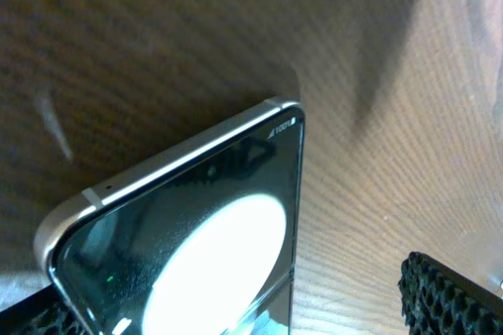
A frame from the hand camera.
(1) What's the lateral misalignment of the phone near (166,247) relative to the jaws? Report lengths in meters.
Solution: 0.025 meters to the left.
